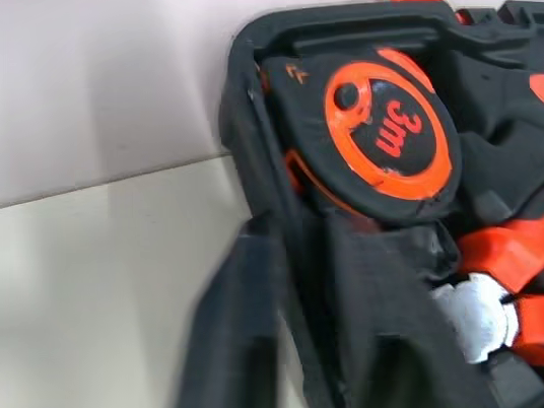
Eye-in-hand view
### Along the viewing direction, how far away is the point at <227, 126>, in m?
0.119 m

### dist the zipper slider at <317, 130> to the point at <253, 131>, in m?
can't see any zipper slider

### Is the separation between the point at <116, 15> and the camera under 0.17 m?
yes

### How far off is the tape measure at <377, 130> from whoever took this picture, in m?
0.113 m

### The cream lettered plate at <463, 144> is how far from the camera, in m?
no cream lettered plate in this image

